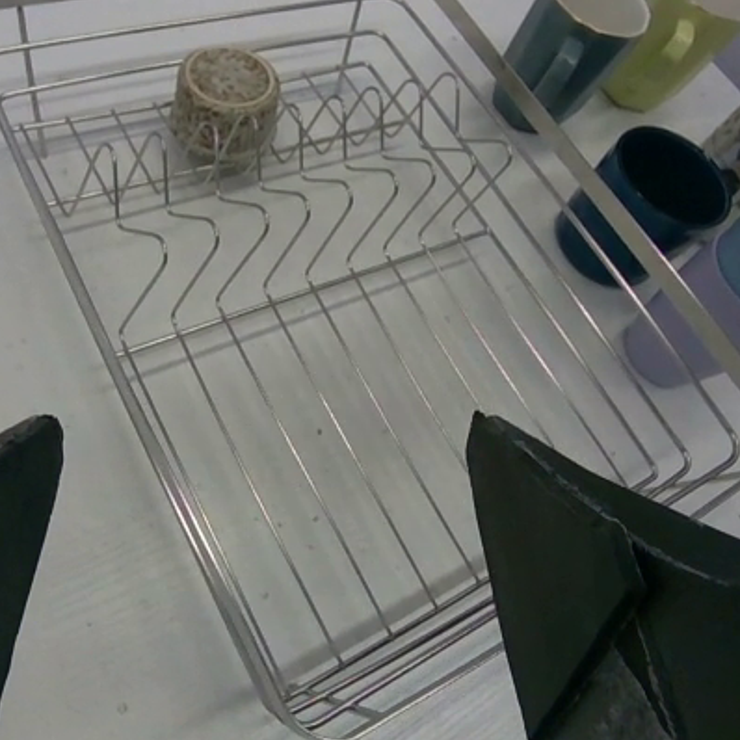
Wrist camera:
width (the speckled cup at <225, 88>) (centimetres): 6.4
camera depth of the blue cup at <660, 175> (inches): 21.3
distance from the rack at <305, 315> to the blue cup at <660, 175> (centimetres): 29.7
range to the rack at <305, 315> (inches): 18.4
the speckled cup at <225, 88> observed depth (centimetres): 45.6
